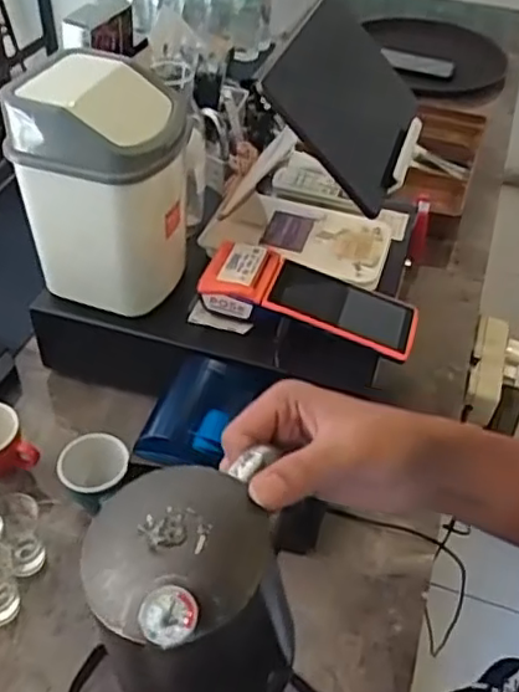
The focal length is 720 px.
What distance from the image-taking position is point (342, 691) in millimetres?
587

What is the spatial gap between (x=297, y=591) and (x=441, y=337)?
37.2 cm

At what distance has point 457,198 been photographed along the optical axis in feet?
3.418

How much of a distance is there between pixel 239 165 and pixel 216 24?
67.1cm

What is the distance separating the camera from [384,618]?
2.064 feet

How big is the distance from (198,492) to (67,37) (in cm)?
99.6

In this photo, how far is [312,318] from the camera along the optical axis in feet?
2.286

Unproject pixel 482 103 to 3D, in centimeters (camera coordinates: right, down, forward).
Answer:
(39.3, -42.7, 125.1)

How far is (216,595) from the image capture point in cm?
32.0

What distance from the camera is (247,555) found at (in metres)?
0.334

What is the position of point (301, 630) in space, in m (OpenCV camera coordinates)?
(0.035, 0.241, 0.618)

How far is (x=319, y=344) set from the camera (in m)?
0.698

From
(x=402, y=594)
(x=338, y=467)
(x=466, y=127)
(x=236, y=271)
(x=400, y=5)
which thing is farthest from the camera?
(x=400, y=5)

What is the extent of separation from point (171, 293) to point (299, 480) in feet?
1.417

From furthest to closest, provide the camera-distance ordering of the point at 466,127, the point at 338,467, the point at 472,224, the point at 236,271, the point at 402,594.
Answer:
1. the point at 466,127
2. the point at 472,224
3. the point at 236,271
4. the point at 402,594
5. the point at 338,467

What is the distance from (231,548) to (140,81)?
1.513ft

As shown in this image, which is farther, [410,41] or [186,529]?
[410,41]

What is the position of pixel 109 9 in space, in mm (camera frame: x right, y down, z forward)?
(-226, -508, 1084)

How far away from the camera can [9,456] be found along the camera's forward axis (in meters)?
0.696

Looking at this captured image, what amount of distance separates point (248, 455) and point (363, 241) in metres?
0.461

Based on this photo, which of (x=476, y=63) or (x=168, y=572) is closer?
(x=168, y=572)

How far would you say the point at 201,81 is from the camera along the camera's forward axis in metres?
0.884

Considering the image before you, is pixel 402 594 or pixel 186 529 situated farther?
pixel 402 594
